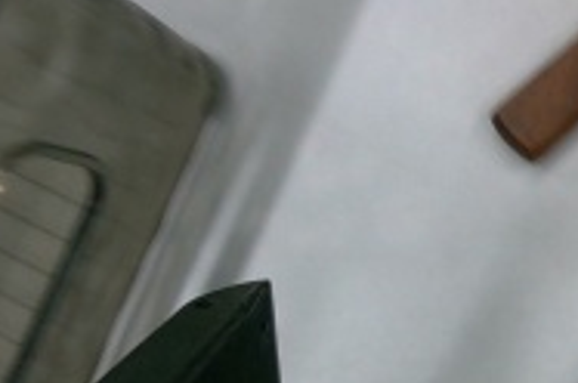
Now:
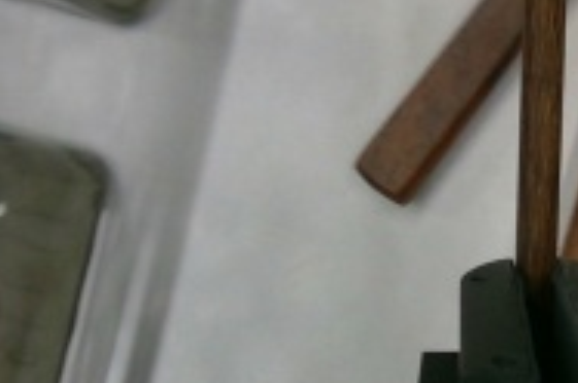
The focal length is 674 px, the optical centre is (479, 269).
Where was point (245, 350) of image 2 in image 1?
[336, 284]
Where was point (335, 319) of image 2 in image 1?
[436, 267]
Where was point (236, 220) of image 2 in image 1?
[350, 151]
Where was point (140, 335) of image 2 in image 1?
[227, 251]
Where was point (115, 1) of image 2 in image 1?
out of view
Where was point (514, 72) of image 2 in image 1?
out of view
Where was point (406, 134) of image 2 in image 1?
[551, 93]
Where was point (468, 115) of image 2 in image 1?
out of view
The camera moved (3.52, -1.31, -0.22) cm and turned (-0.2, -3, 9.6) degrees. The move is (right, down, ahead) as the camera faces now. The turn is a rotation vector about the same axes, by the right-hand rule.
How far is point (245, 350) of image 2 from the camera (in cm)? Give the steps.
Match in image 1: (336, 284)
Lens distortion: small
Corrected for the turn = (336, 284) rotated by (0.2, 3, -9.6) degrees = (377, 302)
Disparity in x = 377 - 245 = 132 px
Pixels from centre = 377 - 479 = -102 px
Depth = (focal length × move right - pixels from centre × move ahead) / disparity = (674 × 3.52 - (-102) × (-0.22)) / 132 = (2372.48 - 22.44) / 132 = 2350.04 / 132 = 17.8 cm
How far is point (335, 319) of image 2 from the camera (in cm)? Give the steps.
Match in image 1: (436, 267)
Lens distortion: small
Corrected for the turn = (436, 267) rotated by (0.2, 3, -9.6) degrees = (471, 269)
Disparity in x = 471 - 335 = 136 px
Pixels from centre = 471 - 479 = -8 px
Depth = (focal length × move right - pixels from centre × move ahead) / disparity = (674 × 3.52 - (-8) × (-0.22)) / 136 = (2372.48 - 1.76) / 136 = 2370.72 / 136 = 17.4 cm
